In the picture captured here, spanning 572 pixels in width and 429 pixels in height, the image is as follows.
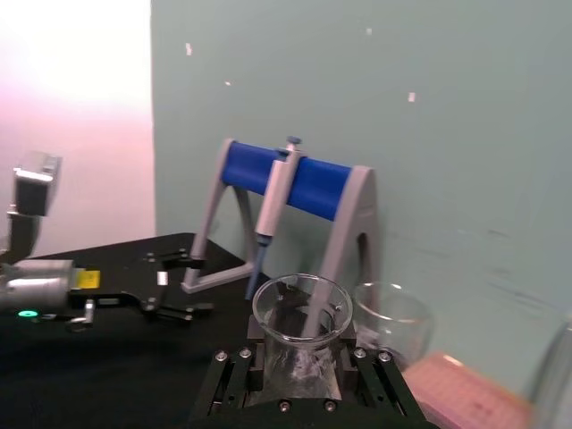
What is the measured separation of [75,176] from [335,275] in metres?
0.850

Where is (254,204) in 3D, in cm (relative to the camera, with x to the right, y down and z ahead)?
(-5.7, -2.0, 68.7)

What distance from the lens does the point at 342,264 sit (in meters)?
0.416

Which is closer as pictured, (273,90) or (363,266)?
(363,266)

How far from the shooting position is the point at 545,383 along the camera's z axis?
1.194ft

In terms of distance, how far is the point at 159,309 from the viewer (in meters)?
0.378

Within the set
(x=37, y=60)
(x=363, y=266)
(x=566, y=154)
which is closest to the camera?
(x=566, y=154)

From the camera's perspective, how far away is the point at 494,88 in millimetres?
369

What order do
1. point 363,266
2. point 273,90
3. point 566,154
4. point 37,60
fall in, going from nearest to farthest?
point 566,154, point 363,266, point 273,90, point 37,60

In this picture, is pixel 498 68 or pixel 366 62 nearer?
pixel 498 68

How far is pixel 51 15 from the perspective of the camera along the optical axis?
0.826 metres

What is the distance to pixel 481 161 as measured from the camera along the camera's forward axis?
0.390 meters

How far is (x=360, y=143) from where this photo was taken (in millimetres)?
507

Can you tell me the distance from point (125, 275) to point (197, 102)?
55.6cm

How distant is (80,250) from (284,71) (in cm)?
54.4

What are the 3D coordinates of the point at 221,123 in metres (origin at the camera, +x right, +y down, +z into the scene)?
(-0.138, -0.200, 0.773)

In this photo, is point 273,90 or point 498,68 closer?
point 498,68

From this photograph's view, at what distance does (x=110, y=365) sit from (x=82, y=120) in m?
0.731

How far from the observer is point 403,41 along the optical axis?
43.8 centimetres

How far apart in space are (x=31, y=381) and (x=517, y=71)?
629 mm

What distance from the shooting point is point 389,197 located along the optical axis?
48.5 cm

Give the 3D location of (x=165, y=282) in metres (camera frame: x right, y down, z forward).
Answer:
(-0.134, 0.078, 0.400)

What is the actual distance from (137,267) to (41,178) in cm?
16.1
